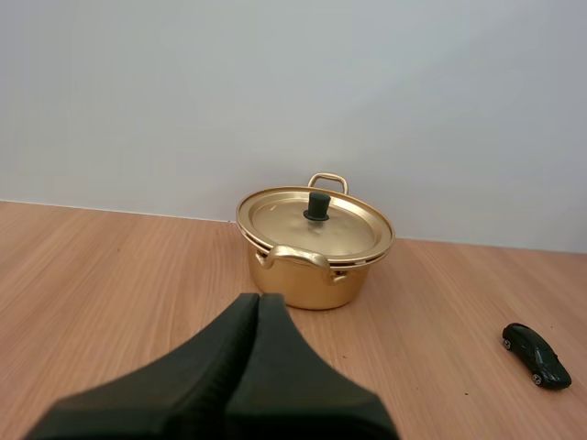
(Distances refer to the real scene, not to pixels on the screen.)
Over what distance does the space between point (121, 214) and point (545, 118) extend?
58.4 cm

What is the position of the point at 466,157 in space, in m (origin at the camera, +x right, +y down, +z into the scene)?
(0.230, -0.086, 0.491)

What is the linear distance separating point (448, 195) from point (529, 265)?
16.3 centimetres

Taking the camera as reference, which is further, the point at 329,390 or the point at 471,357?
the point at 471,357

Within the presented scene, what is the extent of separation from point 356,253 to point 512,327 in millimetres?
180

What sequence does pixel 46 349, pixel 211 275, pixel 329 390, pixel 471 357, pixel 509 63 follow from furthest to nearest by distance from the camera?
pixel 509 63 > pixel 211 275 > pixel 471 357 > pixel 46 349 > pixel 329 390

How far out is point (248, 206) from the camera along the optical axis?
1.280 feet

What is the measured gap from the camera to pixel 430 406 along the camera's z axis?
280 mm

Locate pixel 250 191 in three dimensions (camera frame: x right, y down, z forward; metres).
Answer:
(-0.067, -0.038, 0.489)

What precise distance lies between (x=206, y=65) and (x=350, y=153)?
0.681 ft

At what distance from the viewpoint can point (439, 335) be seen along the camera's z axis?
14.13 inches

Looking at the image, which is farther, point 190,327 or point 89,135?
point 89,135

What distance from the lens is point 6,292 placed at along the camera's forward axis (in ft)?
1.060

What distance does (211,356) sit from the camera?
0.075m

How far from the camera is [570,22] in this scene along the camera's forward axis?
1.382 feet

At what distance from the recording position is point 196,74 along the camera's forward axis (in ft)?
1.362

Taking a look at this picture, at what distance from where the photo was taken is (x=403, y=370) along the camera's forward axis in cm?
30.9

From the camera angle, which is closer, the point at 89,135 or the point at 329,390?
the point at 329,390

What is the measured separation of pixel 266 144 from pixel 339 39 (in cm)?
15.1

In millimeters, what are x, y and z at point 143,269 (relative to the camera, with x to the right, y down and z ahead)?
(-168, 55, 382)

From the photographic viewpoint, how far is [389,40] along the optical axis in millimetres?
414

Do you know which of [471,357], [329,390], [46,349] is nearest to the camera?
[329,390]

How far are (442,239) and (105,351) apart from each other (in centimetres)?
46.9
